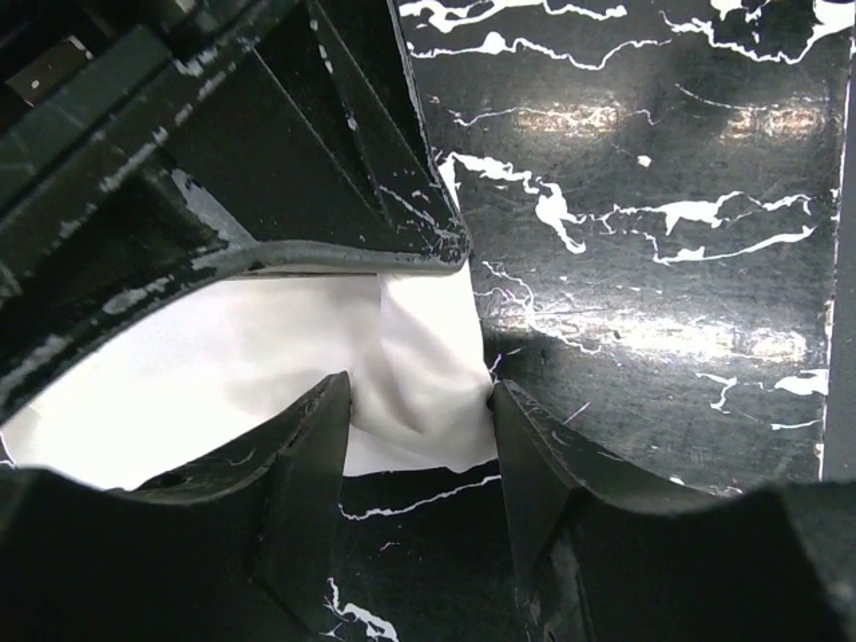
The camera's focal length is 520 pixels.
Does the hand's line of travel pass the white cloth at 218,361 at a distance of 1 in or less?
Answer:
No
